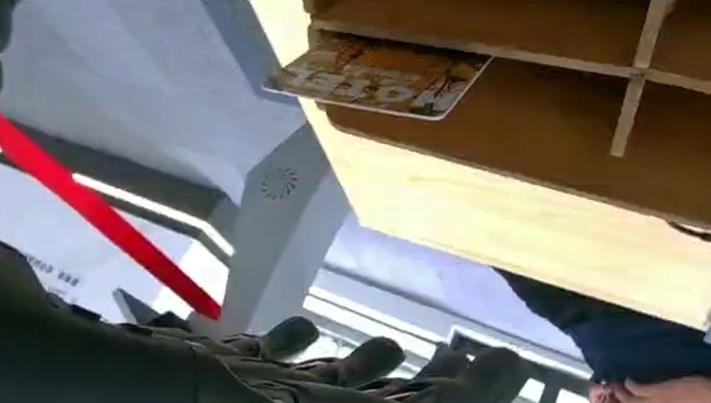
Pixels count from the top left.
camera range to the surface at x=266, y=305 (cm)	122.2
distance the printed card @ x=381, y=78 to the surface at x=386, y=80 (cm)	0.2
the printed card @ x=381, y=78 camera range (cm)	16.0
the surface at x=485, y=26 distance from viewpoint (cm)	16.2
